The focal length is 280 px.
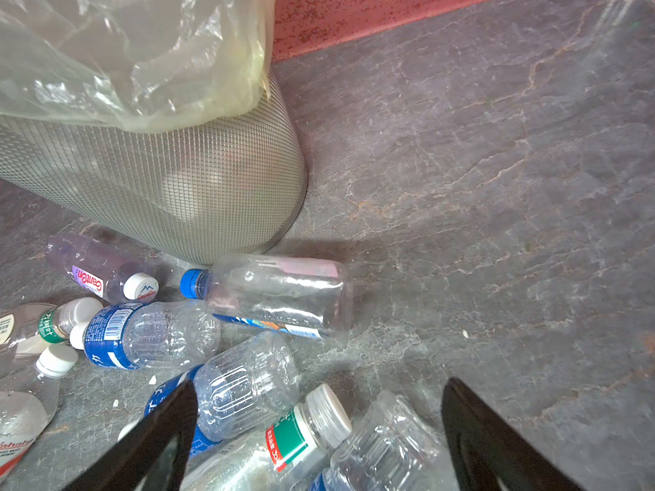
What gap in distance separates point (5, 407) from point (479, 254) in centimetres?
49.6

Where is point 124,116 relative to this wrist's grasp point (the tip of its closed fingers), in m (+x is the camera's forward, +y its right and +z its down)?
(0.024, -0.087, -0.103)

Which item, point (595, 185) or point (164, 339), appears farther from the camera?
point (595, 185)

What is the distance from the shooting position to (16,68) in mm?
95

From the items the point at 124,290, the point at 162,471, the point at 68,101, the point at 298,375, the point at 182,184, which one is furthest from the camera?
the point at 124,290

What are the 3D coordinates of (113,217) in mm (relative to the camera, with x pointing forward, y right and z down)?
(210, -169, -21)

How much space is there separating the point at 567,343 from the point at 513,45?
34.6 centimetres

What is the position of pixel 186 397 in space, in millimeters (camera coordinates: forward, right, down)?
(88, -46, 46)

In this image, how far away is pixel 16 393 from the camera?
278 mm

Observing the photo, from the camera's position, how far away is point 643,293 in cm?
23.5

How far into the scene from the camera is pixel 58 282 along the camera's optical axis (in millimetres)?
393

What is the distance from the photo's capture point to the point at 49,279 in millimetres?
401

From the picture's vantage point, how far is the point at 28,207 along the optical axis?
486 mm

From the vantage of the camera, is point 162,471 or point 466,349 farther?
point 466,349

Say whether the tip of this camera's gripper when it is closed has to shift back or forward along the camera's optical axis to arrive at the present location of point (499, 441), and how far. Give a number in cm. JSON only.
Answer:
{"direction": "back", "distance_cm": 2.6}

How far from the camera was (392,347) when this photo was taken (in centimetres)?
26.1

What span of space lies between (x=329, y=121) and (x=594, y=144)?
0.295m

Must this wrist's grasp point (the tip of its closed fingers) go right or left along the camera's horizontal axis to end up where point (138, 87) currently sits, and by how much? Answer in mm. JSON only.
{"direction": "left", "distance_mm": 78}

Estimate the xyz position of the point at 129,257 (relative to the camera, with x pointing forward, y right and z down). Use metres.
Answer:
(0.331, -0.245, 0.014)

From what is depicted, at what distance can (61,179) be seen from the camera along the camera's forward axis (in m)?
0.163

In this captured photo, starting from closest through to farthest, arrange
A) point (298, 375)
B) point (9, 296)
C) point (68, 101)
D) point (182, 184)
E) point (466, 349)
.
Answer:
1. point (68, 101)
2. point (182, 184)
3. point (466, 349)
4. point (298, 375)
5. point (9, 296)

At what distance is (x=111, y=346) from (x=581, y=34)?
621 mm

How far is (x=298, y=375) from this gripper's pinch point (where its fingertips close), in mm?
190

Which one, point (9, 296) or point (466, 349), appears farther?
point (9, 296)

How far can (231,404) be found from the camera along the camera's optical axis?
8.51 inches

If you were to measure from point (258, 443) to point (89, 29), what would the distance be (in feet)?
0.824

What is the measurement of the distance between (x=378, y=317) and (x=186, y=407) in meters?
0.210
